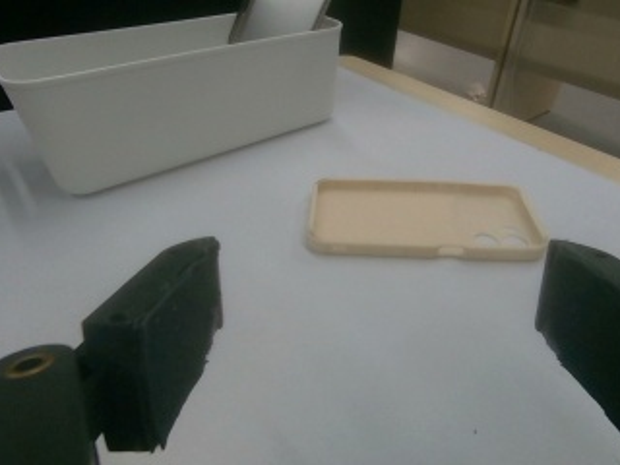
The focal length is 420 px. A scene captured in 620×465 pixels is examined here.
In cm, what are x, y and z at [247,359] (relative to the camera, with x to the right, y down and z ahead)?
(-3.3, 6.7, 22.6)

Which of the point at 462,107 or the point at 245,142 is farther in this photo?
the point at 462,107

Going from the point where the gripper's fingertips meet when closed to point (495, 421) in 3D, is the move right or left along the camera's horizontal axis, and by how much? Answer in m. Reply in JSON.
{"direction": "right", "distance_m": 0.071}

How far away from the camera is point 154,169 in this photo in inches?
14.06

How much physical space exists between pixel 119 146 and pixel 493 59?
1710mm

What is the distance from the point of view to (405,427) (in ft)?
0.637

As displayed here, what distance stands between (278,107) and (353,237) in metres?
0.163

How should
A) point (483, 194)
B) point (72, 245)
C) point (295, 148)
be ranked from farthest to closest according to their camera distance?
point (295, 148), point (483, 194), point (72, 245)

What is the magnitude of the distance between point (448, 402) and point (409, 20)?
201.0 cm

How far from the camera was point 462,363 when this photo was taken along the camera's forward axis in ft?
0.719

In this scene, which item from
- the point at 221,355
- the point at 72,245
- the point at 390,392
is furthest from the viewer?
the point at 72,245

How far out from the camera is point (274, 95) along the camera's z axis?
384 millimetres

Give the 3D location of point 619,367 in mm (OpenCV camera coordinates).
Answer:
(54, 23, 69)

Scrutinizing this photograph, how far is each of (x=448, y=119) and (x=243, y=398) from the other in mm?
367

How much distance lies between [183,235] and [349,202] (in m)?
0.127

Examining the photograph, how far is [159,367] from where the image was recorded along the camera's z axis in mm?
69

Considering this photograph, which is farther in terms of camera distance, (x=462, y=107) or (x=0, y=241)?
(x=462, y=107)

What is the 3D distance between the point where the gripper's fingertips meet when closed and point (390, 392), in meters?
0.124

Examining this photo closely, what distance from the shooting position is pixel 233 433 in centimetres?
19.6

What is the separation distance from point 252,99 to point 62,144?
0.150 metres

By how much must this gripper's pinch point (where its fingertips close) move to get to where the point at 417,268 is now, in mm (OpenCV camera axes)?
(54, 17, 163)

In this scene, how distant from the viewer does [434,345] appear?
228mm

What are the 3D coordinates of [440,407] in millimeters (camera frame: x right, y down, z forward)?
(64, 85, 200)

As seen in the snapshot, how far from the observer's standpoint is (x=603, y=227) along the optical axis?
0.303m

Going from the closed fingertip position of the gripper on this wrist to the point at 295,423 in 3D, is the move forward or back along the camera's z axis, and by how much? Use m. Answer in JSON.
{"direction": "forward", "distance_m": 0.087}

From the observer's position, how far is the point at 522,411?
0.197 m

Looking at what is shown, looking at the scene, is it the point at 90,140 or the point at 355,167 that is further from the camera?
the point at 355,167
